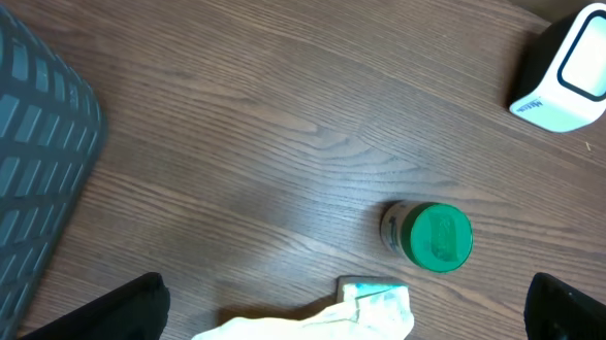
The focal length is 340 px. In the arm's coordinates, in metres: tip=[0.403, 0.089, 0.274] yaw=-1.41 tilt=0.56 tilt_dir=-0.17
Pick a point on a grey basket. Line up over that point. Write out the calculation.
Grey basket: at (54, 128)
Going straight down, the gripper lands at: (278, 223)
Error right in the picture ~ -0.161 m
Error up in the picture ~ 0.073 m
Picture right, in the arm's axes = (cos(yaw), sin(yaw)) = (cos(-1.41), sin(-1.41)) = (0.160, -0.987)
Picture up, in the arm's axes = (-sin(yaw), cos(yaw)) = (0.987, 0.160)
Move = error right * picture right + error up * picture up = -0.161 * (0.160, -0.987) + 0.073 * (0.987, 0.160) = (0.046, 0.171) m
Target = tip + move = (0.403, 0.089) + (0.046, 0.171) = (0.449, 0.260) m
Distance to move = sqrt(0.046**2 + 0.171**2) = 0.177 m
Lined up before the move (within 0.02 m)? 0.177 >= 0.02, so no
